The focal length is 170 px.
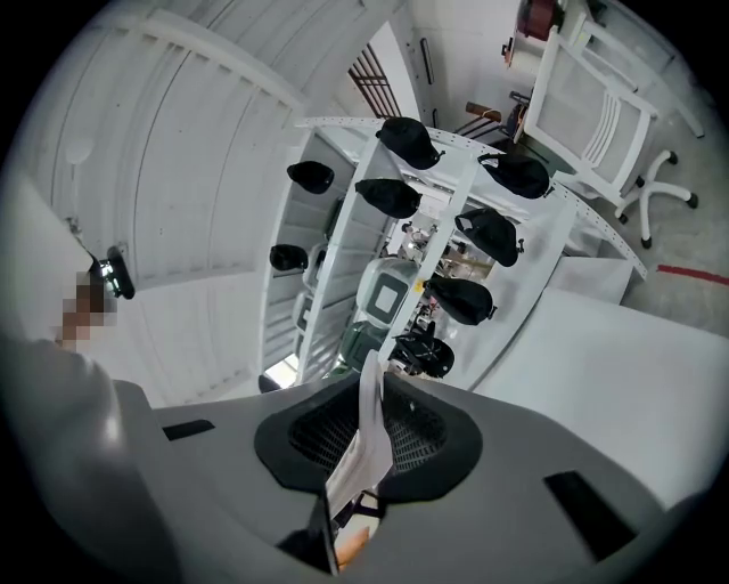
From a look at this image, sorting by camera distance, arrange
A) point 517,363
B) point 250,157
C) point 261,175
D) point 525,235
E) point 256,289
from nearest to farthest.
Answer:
point 517,363
point 525,235
point 250,157
point 261,175
point 256,289

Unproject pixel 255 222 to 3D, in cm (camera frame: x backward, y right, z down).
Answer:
(-166.4, -132.8, -77.2)

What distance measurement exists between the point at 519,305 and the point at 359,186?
0.78m

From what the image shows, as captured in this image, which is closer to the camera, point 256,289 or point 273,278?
point 273,278

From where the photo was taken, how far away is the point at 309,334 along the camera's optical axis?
943 mm

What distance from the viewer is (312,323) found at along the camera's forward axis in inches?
36.03

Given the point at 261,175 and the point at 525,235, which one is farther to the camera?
the point at 261,175

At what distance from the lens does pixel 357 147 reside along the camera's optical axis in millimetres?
1002

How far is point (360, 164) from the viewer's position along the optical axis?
648 mm

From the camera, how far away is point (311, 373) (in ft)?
4.02

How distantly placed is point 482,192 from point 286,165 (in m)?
1.77

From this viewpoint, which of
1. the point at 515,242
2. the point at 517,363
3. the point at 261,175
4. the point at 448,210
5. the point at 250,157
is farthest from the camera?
the point at 261,175

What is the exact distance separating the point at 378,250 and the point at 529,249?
0.98m

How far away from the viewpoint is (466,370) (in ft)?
2.31

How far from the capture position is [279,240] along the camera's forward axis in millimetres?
937

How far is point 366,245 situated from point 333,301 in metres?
0.43

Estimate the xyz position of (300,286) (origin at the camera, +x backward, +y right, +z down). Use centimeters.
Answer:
(-135.2, -59.6, -3.4)

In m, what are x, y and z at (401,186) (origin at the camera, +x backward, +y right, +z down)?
(-0.560, 0.103, -0.375)

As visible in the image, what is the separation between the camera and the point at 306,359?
103.1cm

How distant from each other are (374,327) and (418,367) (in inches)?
15.57

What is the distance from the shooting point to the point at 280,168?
142.4 cm

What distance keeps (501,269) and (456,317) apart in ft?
1.96

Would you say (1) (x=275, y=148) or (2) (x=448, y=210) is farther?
(1) (x=275, y=148)
